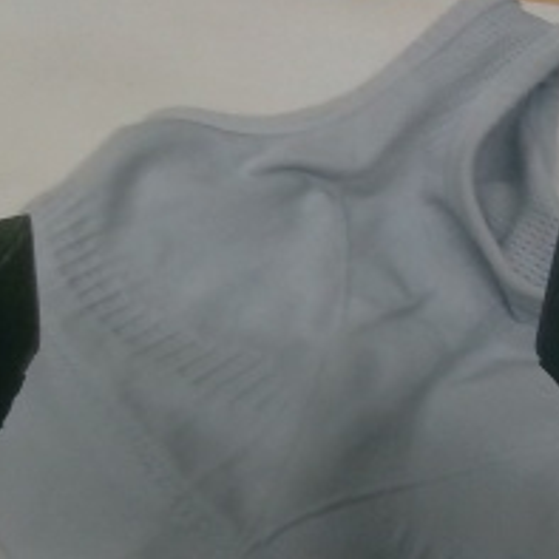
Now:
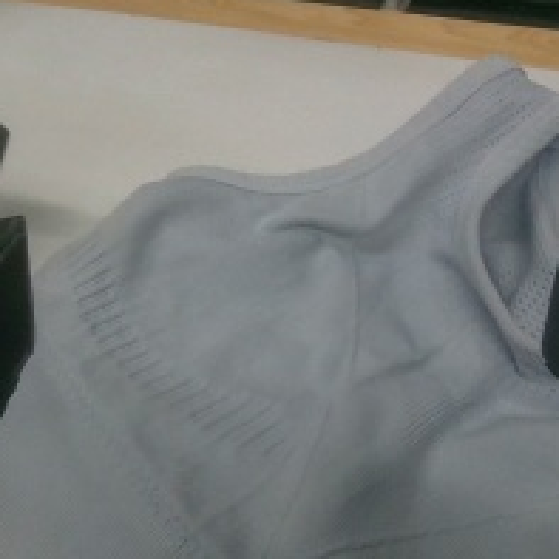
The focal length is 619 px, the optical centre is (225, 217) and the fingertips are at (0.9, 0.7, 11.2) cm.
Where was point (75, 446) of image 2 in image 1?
[58, 406]
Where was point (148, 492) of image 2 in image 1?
[138, 451]
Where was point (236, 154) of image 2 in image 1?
[216, 94]
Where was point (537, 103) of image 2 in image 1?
[533, 36]
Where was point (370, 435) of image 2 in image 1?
[365, 385]
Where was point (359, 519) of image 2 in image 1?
[357, 470]
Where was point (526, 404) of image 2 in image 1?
[520, 348]
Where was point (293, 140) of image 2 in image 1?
[275, 78]
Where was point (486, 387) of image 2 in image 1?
[480, 332]
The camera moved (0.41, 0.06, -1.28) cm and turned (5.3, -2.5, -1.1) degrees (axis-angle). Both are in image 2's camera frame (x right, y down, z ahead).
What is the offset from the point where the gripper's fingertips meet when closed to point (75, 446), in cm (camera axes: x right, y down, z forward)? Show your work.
In image 1: (58, 406)
Lens distortion: small
With the camera's turn undone = (58, 406) rotated by (-5.3, 2.5, 1.1) degrees = (77, 465)
Parallax in y = 465 - 446 = 19 px
Pixels from centre = 465 - 217 = 248 px
Depth = (focal length * move down - pixels from centre * move ahead) / parallax = (619 * 0.06 - 248 * (-1.28)) / 19 = (37.14 - (-317.44)) / 19 = 354.58 / 19 = 18.7 cm
Right of the camera = (x - centre x) * depth / focal length = (75 - 225) * 18.7 / 619 = -4.5 cm
Down from the camera = (y - centre y) * depth / focal length = (446 - 217) * 18.7 / 619 = 6.9 cm
From the fingertips = (right, down, depth) - fingertips = (-4.5, 6.9, 18.7) - (0.9, 0.7, 11.2) = (-5.4, 6.2, 7.5) cm
Would closing now pinch that exact spot? no
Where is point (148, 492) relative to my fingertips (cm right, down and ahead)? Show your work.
In image 1: (138, 451)
Lens distortion: small
With the camera's turn undone = (138, 451) rotated by (-5.3, 2.5, 1.1) degrees = (157, 516)
Parallax in y = 516 - 492 = 24 px
Pixels from centre = 516 - 217 = 299 px
Depth = (focal length * move down - pixels from centre * move ahead) / parallax = (619 * 0.06 - 299 * (-1.28)) / 24 = (37.14 - (-382.72)) / 24 = 419.86 / 24 = 17.5 cm
Right of the camera = (x - centre x) * depth / focal length = (148 - 225) * 17.5 / 619 = -2.2 cm
Down from the camera = (y - centre y) * depth / focal length = (492 - 217) * 17.5 / 619 = 7.8 cm
From the fingertips = (right, down, depth) - fingertips = (-2.2, 7.8, 17.5) - (0.9, 0.7, 11.2) = (-3.1, 7.1, 6.3) cm
Would closing now pinch that exact spot? no
